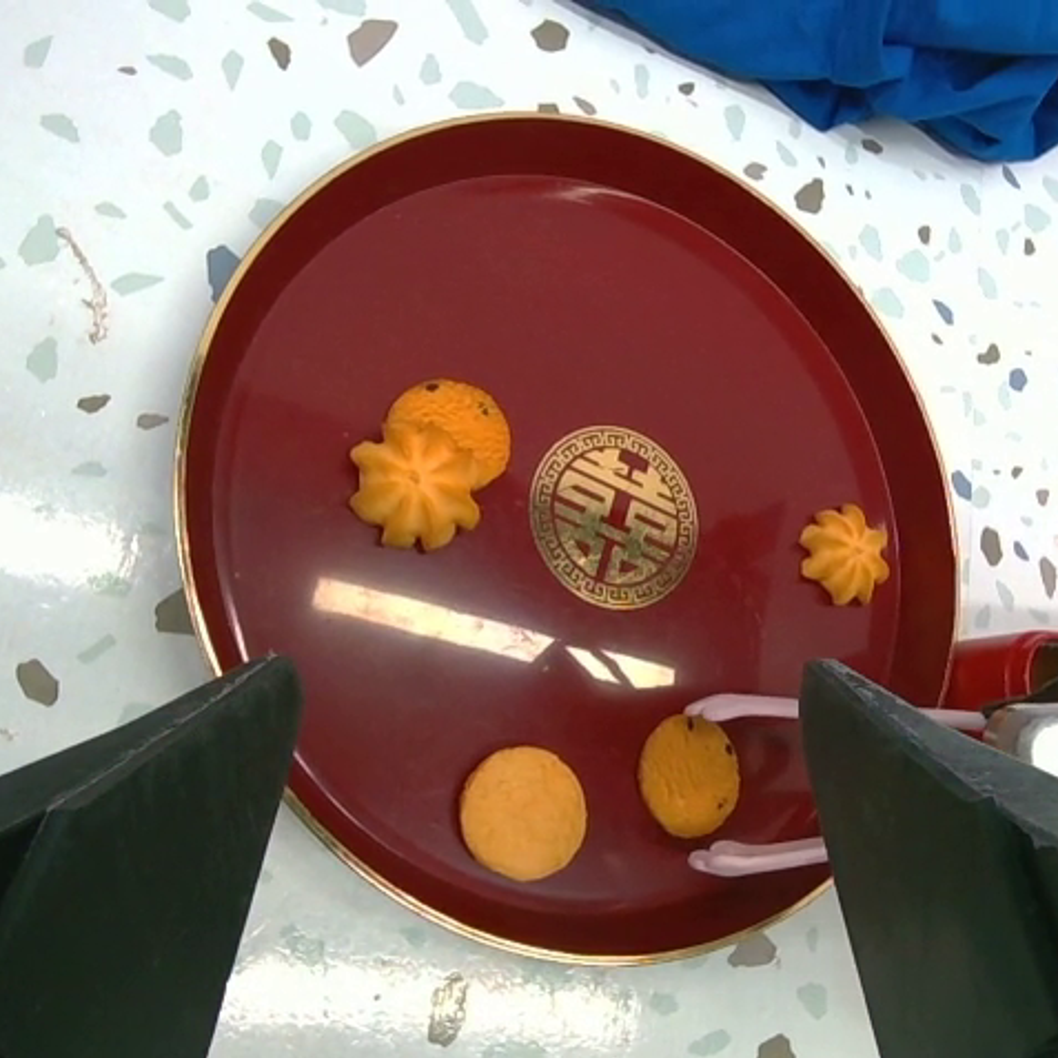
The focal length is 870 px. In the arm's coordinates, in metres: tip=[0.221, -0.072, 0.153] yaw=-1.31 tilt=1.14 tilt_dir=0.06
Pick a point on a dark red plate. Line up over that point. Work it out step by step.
Dark red plate: pixel (537, 289)
Where the gripper would land: (380, 719)
Gap right in the picture ≈ 0.049 m
Gap up in the picture ≈ 0.163 m
Picture right, in the arm's axes = (cos(yaw), sin(yaw)) = (cos(-1.31), sin(-1.31)) = (0.258, -0.966)
Picture up, in the arm's axes = (-sin(yaw), cos(yaw)) = (0.966, 0.258)
Move = gap right × picture right + gap up × picture up = 0.049 × (0.258, -0.966) + 0.163 × (0.966, 0.258) = (0.170, -0.005) m
Target = tip + move = (0.221, -0.072) + (0.170, -0.005) = (0.391, -0.077) m
Distance to move = √(0.170² + (-0.005)²) = 0.170 m
Already lined up (within 0.02 m)? 0.170 ≥ 0.02, so no
